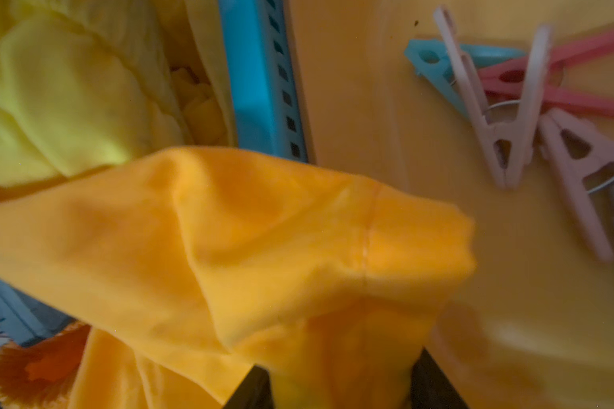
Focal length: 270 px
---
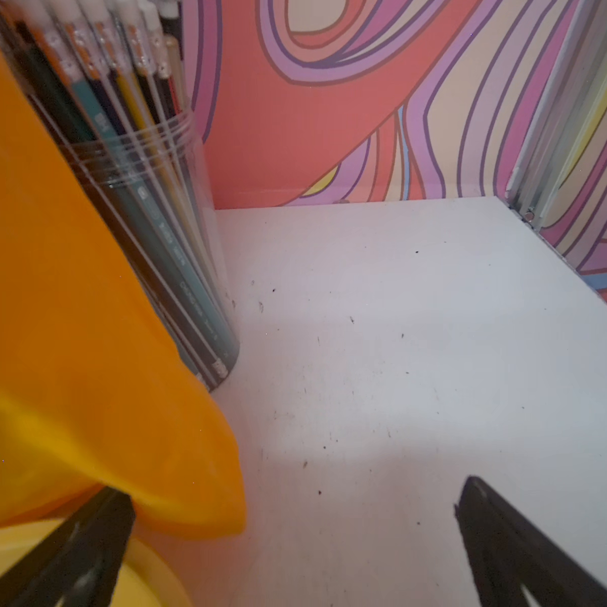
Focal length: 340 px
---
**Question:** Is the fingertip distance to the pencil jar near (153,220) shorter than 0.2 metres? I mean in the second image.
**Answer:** yes

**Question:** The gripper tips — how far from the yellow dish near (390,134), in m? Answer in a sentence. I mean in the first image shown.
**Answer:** Measured from the fingertips, the yellow dish near (390,134) is 0.11 metres away.

